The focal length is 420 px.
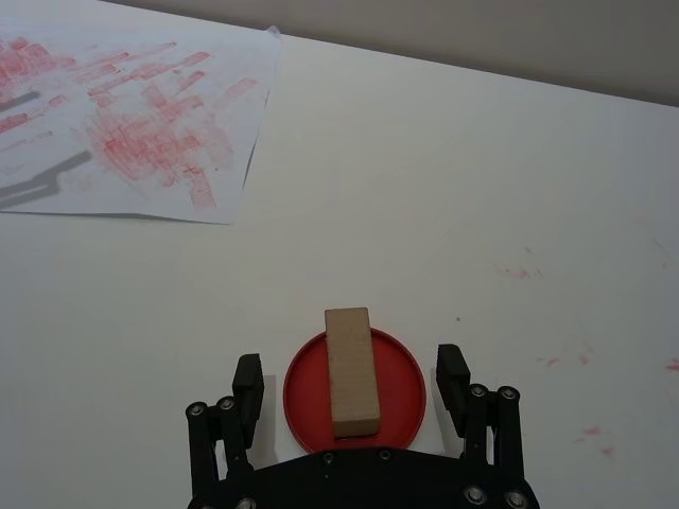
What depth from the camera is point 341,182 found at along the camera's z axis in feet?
0.871

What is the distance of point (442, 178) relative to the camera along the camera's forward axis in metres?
0.265

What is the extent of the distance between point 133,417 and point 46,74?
28.4cm

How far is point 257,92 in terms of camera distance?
0.309m

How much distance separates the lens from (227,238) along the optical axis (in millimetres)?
243

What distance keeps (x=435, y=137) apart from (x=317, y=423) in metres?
0.198

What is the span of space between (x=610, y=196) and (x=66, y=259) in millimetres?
325

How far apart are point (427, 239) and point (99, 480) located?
7.73 inches

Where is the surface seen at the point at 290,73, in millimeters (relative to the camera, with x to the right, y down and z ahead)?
(-38, -139, 319)

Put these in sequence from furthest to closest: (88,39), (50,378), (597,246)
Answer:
(88,39)
(597,246)
(50,378)

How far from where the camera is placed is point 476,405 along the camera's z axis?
0.146 metres

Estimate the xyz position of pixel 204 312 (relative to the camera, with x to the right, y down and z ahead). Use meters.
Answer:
(-0.071, 0.030, 0.217)

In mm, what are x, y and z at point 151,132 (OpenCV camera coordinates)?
(-132, -86, 289)

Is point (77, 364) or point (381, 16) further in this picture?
point (381, 16)

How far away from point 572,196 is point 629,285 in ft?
0.204

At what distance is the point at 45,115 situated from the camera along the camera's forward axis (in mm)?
299

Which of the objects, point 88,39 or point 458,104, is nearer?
point 458,104

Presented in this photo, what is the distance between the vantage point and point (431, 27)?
0.313 m

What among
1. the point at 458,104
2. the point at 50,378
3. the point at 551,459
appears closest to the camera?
the point at 551,459

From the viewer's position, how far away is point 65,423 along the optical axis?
0.614 ft

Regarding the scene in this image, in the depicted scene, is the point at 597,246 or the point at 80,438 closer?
the point at 80,438

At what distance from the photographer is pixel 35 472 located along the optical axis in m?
0.176

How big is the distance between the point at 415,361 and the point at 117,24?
0.367 metres
